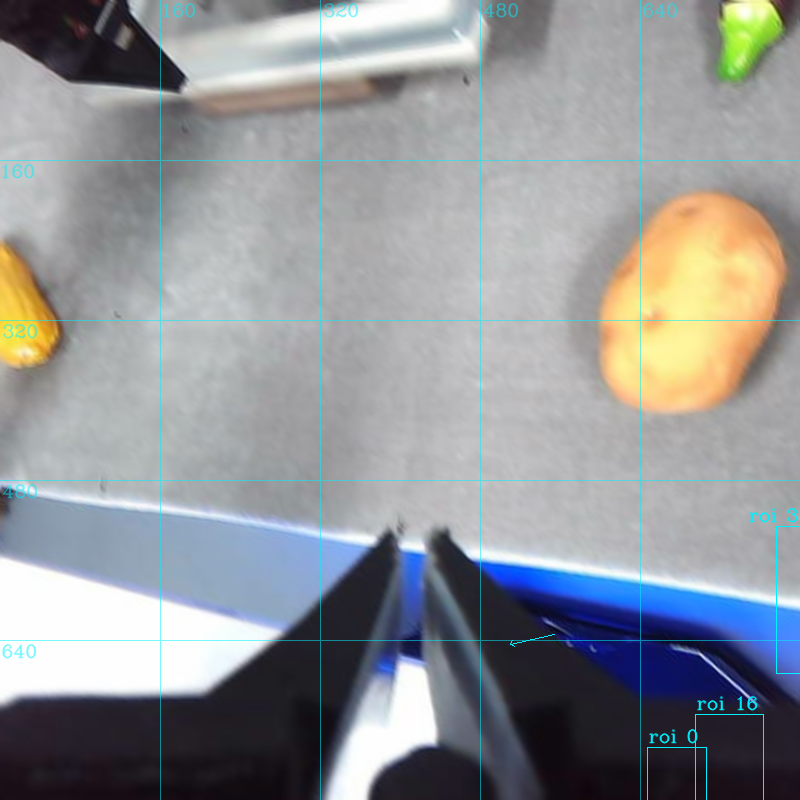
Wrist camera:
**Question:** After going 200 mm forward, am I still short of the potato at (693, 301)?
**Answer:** no

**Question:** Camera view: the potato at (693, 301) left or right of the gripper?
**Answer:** right

